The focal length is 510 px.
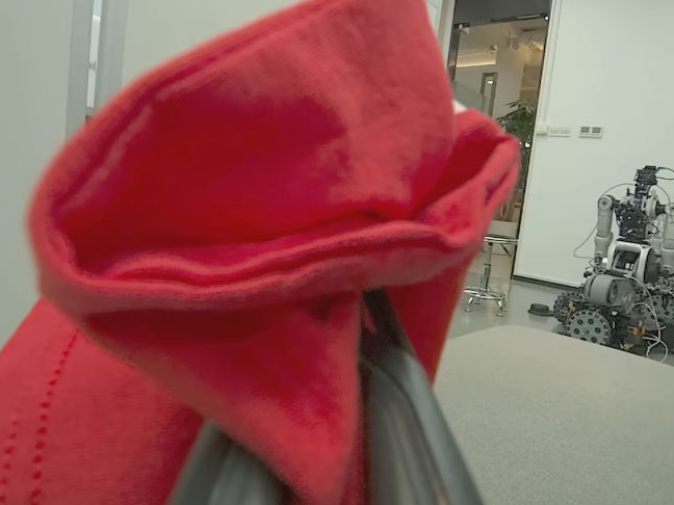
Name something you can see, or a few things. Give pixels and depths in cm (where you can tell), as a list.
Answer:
- fabric [267,195]
- seat [579,404]: 82.0 cm

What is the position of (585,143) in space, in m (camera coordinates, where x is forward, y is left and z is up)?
(3.913, -1.877, 0.825)

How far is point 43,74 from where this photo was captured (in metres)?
0.709

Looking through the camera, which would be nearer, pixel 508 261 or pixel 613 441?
pixel 613 441

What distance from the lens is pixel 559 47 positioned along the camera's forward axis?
4.027 meters

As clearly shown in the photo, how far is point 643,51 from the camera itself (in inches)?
143.40

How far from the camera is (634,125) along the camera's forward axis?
3693 mm

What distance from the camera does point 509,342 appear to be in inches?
43.55

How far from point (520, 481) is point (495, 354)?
0.446 metres

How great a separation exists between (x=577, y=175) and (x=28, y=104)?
3975 millimetres

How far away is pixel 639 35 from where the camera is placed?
11.996 ft

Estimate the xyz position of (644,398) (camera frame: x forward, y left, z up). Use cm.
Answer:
(90.1, -53.2, -25.3)

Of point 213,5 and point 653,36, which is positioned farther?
point 653,36

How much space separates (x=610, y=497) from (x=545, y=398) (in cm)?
23.9

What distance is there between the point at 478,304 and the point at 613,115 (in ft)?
6.091

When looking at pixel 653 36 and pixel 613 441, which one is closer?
pixel 613 441

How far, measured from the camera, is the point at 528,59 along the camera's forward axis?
427.0cm

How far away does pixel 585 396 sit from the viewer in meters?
0.859
